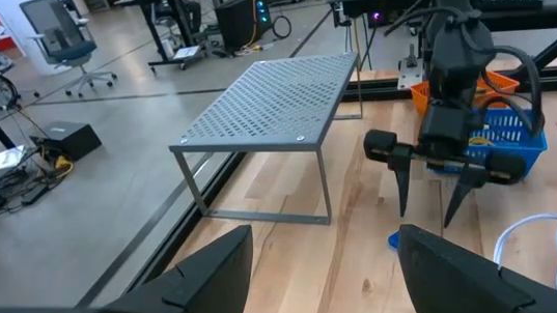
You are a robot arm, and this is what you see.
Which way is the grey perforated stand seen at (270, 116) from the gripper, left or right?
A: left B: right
A: left
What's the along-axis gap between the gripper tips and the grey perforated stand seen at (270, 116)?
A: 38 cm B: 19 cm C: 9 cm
A: 38 cm
